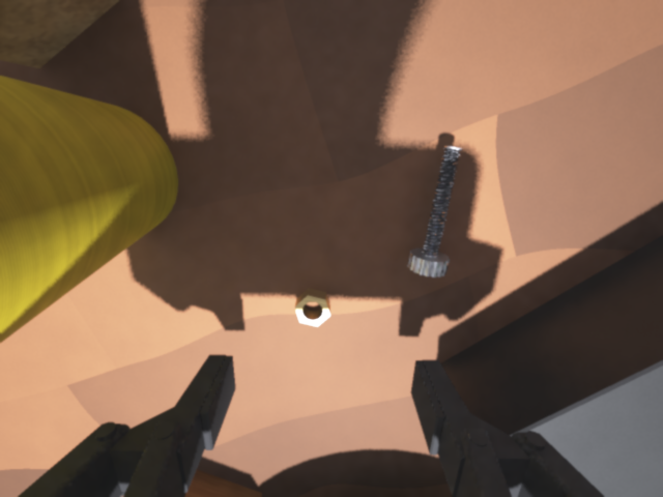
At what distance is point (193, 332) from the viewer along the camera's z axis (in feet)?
0.457

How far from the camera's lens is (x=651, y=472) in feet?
0.348

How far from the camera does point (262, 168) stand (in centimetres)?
11.4

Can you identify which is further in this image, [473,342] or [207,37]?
[473,342]

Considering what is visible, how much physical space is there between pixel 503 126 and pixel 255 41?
8.7 cm

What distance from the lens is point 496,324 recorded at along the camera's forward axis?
136 millimetres

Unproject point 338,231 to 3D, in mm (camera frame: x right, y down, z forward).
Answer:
(3, -7, 122)

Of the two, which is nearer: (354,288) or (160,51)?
(160,51)

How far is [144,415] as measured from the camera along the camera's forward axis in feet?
0.513

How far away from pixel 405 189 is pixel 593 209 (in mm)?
71

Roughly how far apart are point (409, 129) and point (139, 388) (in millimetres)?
166

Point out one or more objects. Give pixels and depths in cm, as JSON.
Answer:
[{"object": "nut", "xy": [310, 314], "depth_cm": 13.2}, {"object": "bolt", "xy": [430, 255], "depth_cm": 11.5}]

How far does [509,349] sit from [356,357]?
6.2cm

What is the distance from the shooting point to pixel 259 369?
0.146 meters

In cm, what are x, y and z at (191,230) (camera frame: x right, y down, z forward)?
(-5.5, -0.7, 12.3)

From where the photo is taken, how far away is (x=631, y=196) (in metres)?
0.117

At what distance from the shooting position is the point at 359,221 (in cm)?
12.1

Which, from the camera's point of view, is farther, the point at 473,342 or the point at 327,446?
the point at 327,446
